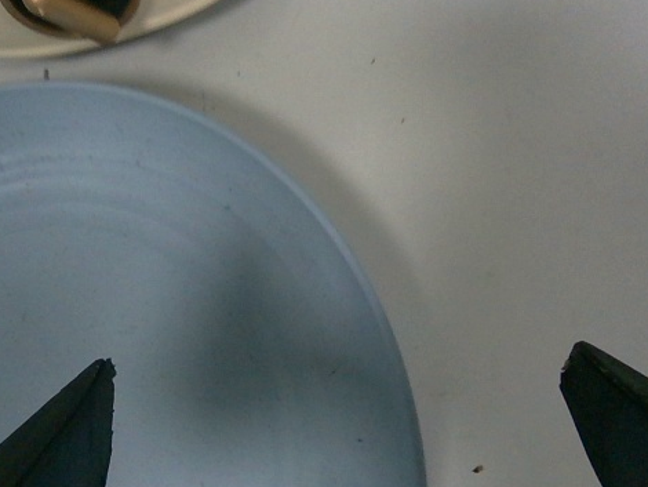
Would you need to slide right to line up with the blue plate at pixel column 104, row 316? Answer: No
fingertips to the blue plate at pixel column 104, row 316, forward component along the gripper's axis only? Tell me briefly. Answer: I'd say 55mm.
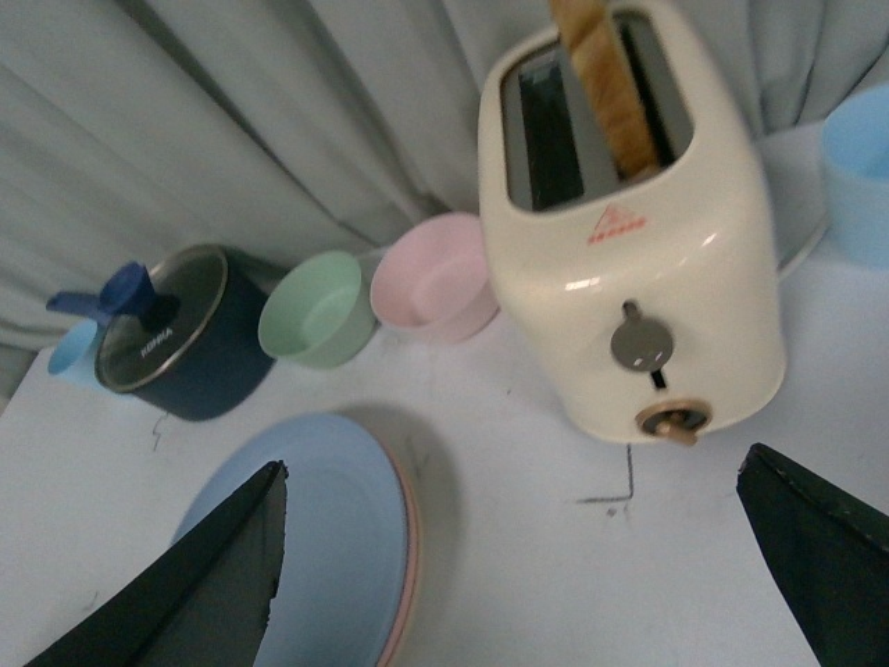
Would you need to slide right to line up with the toaster at pixel column 632, row 236? Answer: Yes
fingertips to the toaster at pixel column 632, row 236, forward component along the gripper's axis only? Tell me briefly. Answer: I'd say 141mm.
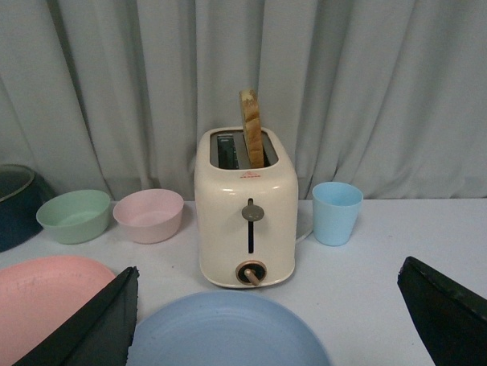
fingertips to the toaster at pixel column 248, row 209, forward component along the gripper's axis only? Tell me briefly. Answer: I'd say 216mm.
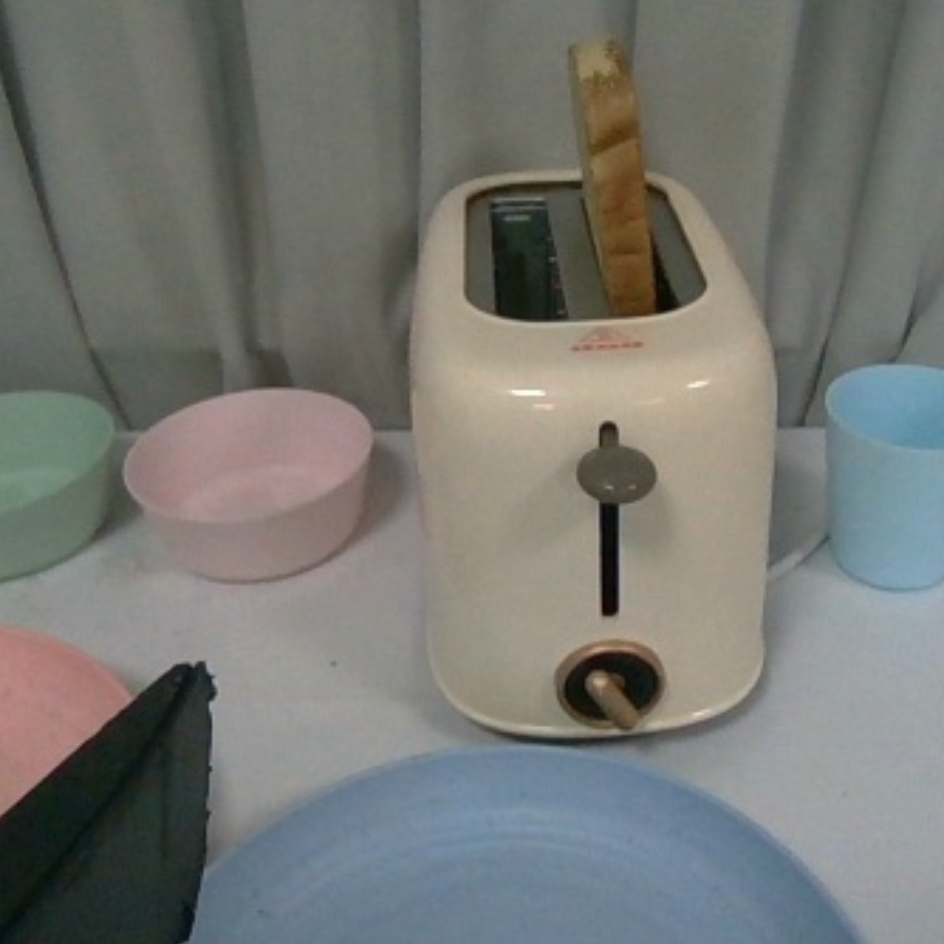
fingertips to the light blue cup, forward component along the gripper's axis only? Tell me briefly. Answer: I'd say 317mm.
